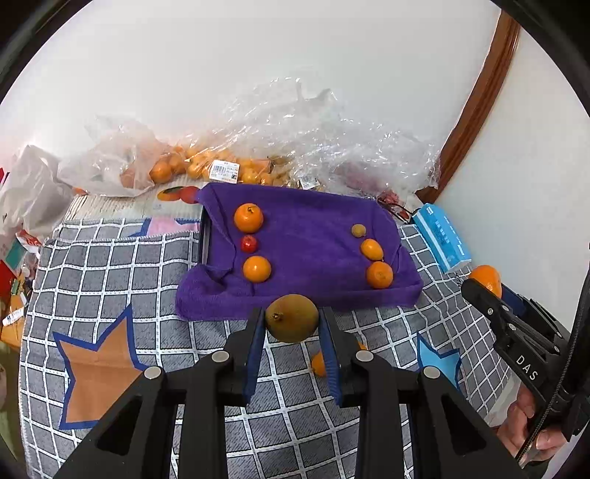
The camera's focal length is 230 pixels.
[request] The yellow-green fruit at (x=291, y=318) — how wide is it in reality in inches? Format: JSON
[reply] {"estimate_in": 1.1}
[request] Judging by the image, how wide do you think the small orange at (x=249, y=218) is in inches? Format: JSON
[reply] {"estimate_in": 1.7}
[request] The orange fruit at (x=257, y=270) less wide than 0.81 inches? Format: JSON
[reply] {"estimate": false}
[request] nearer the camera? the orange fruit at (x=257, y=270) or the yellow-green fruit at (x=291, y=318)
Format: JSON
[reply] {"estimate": "yellow-green fruit"}
